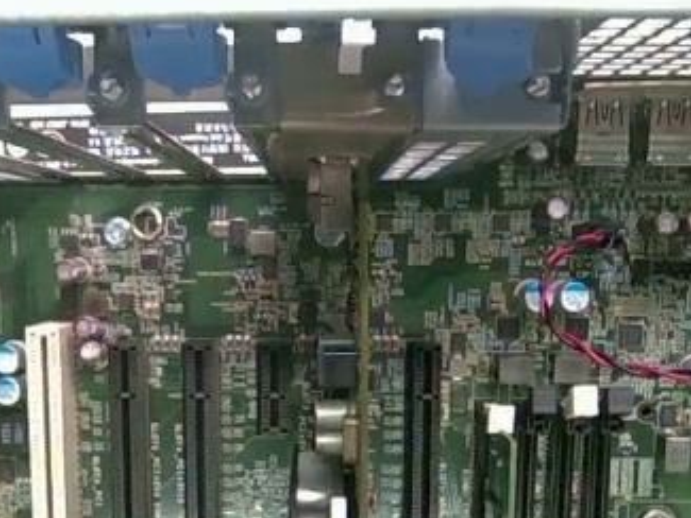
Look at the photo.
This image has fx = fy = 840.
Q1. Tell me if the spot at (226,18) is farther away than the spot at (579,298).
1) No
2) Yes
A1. 1

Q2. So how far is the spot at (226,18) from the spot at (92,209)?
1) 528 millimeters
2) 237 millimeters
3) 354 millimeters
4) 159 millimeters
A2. 4

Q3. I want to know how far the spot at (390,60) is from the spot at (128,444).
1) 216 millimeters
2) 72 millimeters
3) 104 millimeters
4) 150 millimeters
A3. 4

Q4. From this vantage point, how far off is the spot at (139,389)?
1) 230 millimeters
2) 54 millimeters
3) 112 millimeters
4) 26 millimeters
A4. 1

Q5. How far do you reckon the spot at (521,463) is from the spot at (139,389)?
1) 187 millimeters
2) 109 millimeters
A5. 2

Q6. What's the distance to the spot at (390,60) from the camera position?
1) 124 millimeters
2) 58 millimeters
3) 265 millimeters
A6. 1

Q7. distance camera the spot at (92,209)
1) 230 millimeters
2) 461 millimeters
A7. 1

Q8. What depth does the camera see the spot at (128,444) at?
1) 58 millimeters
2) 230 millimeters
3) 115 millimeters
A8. 2

